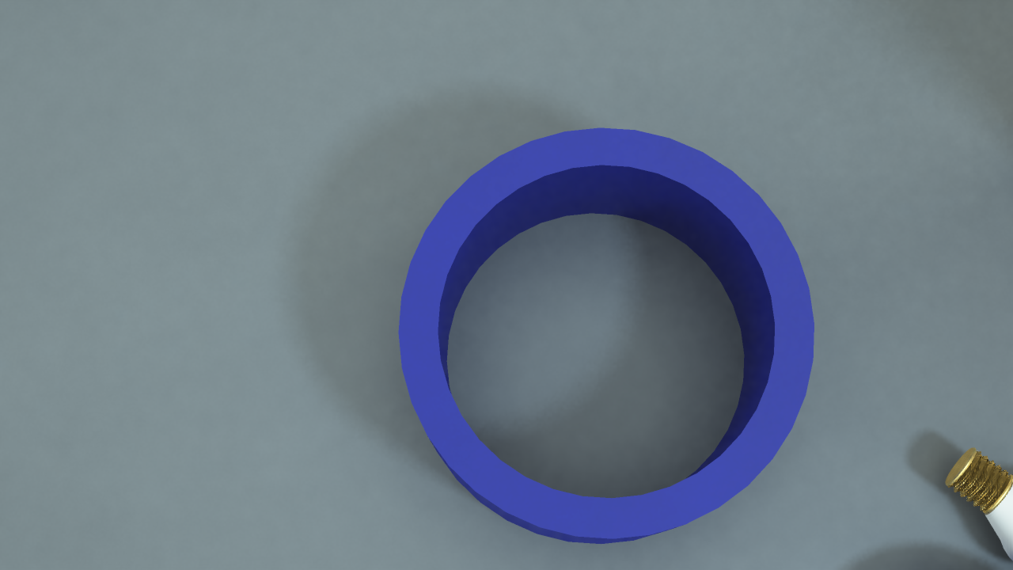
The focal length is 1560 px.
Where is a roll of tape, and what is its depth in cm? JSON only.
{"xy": [662, 201], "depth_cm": 38.0}
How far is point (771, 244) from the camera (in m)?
0.356
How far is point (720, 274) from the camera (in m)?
0.398
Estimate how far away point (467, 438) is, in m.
0.348
